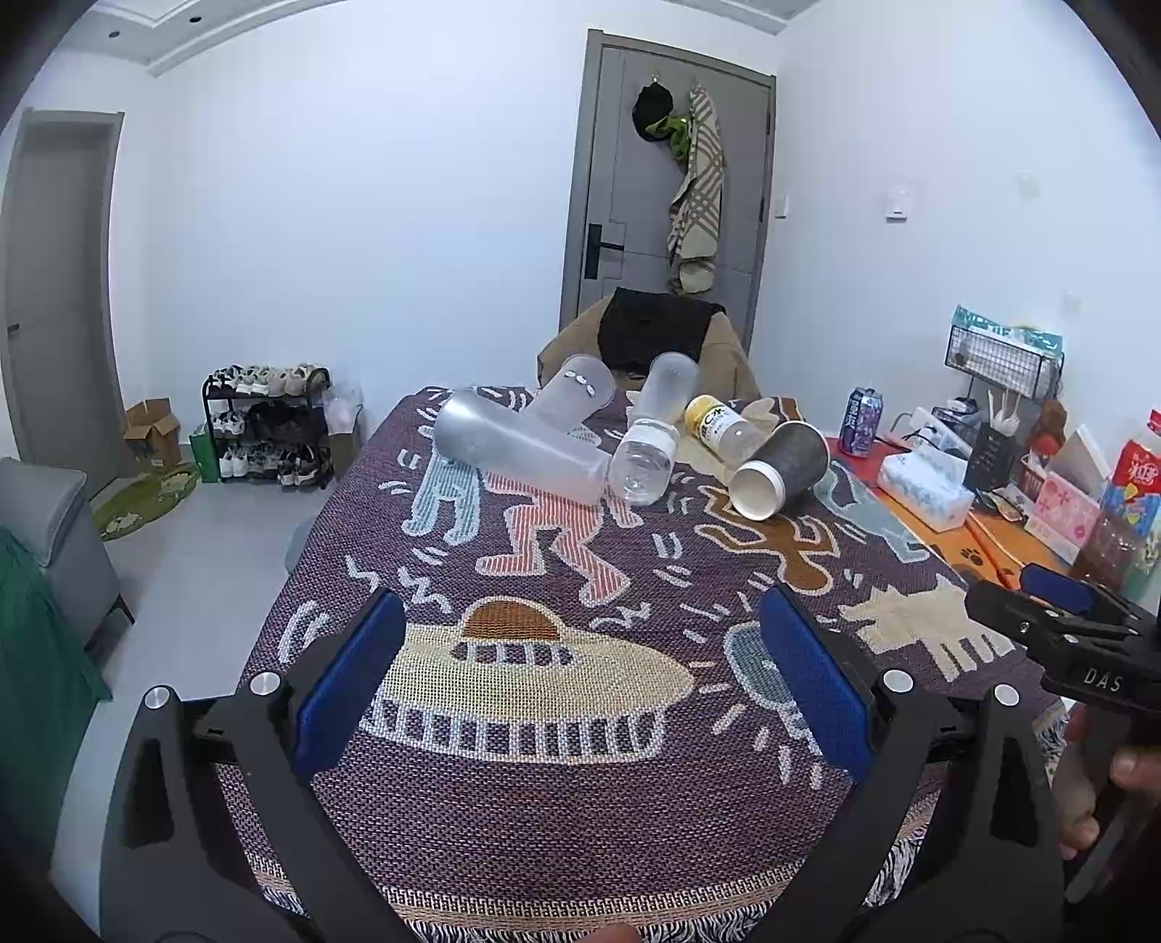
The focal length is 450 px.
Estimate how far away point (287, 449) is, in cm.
168.0
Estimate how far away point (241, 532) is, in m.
1.417
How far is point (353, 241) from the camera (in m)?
1.520
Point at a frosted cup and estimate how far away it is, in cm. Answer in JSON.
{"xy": [481, 434], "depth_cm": 46.4}
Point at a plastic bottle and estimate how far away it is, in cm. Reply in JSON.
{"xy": [731, 437], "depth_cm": 55.1}
